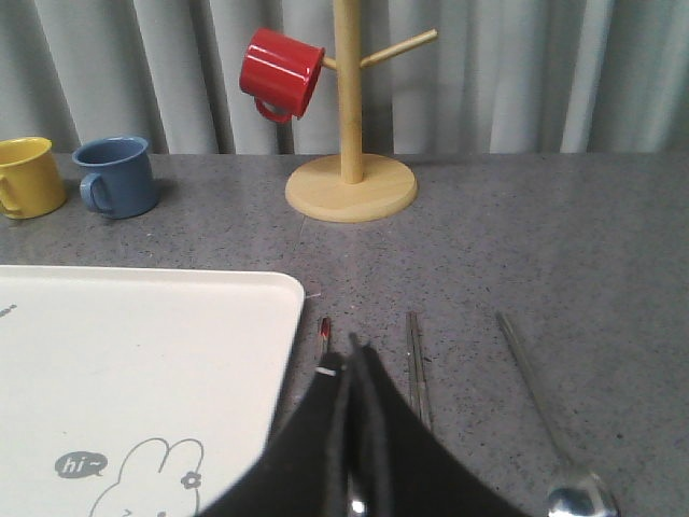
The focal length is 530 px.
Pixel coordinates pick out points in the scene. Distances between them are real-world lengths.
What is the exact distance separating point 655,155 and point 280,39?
45.4 centimetres

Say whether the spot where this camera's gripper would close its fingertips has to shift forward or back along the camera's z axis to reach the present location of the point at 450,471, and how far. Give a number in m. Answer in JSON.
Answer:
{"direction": "back", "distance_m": 0.046}

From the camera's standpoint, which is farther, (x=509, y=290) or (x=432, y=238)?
(x=432, y=238)

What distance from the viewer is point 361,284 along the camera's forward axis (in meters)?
0.456

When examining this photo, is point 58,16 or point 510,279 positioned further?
point 58,16

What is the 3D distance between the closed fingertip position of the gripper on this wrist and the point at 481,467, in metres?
0.231

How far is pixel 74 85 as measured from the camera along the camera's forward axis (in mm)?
673

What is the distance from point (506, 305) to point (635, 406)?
11.5 centimetres

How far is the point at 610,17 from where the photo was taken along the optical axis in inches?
22.85

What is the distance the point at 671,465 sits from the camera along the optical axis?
305 millimetres

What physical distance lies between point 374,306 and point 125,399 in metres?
0.194

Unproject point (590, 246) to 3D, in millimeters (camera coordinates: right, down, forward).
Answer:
(227, 0, 486)

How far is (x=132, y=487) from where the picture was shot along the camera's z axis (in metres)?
0.309

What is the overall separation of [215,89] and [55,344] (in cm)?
38.8

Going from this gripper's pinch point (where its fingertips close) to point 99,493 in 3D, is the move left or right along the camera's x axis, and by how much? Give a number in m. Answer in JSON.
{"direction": "left", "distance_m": 0.141}

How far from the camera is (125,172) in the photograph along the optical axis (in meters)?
0.540

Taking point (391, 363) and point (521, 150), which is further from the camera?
point (521, 150)

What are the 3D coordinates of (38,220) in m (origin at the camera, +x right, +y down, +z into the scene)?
(-0.323, -0.028, 0.571)

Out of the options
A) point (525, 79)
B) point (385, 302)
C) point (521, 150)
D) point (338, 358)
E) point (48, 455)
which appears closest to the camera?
point (338, 358)

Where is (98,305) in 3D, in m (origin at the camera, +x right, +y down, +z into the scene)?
(-0.202, 0.049, 0.445)

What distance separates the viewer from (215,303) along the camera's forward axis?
44.0cm

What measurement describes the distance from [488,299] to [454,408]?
0.380 ft

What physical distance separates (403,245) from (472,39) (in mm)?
279

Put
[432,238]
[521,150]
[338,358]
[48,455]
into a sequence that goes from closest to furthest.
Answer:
[338,358] < [48,455] < [432,238] < [521,150]

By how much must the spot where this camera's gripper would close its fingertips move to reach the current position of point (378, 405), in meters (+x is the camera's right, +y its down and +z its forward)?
(0.003, -0.005, -0.028)

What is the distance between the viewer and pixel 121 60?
0.665 metres

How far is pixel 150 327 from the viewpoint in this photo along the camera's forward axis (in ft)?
1.375
